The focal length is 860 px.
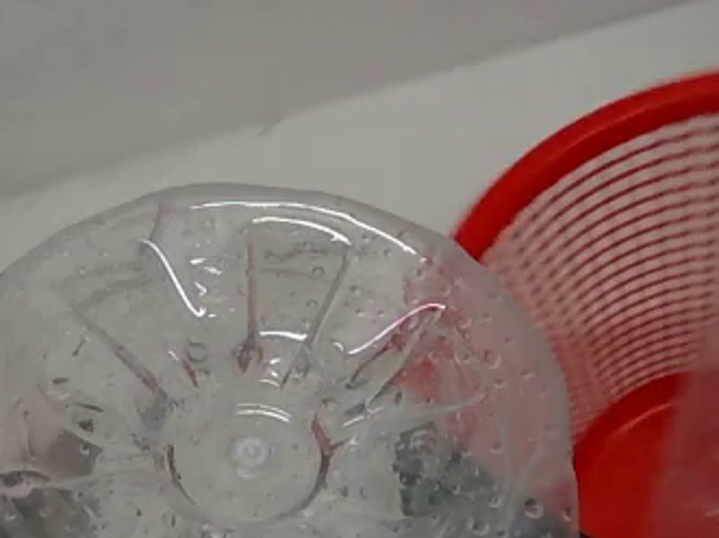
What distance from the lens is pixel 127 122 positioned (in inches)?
28.44

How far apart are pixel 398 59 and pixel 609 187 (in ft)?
1.12

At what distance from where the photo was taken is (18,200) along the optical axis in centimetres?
76.5

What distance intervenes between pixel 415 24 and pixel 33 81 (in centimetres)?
31.0

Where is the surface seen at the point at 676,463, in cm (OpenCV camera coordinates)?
(15.0, 9.3, 42.3)

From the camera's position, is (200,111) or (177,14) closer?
(177,14)

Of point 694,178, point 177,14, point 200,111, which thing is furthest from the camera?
point 200,111

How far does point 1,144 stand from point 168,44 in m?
0.19

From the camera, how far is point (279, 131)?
721 millimetres

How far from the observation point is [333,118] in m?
0.71

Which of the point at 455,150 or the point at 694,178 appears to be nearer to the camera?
the point at 694,178

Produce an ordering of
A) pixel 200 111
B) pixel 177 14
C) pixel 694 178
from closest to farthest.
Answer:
pixel 694 178
pixel 177 14
pixel 200 111

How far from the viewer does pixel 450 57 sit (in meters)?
0.70

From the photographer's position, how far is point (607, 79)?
656 millimetres

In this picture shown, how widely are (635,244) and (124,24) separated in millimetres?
423

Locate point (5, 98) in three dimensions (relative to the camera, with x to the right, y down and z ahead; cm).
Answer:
(-29.6, -14.3, 69.1)

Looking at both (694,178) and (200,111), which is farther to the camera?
(200,111)

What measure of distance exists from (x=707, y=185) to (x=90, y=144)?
1.725 feet

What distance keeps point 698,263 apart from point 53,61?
19.59 inches

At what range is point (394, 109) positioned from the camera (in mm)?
699

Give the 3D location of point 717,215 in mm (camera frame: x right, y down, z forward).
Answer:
(158, -23, 402)

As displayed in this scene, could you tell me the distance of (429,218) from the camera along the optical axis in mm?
630

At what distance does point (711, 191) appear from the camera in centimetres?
39.3
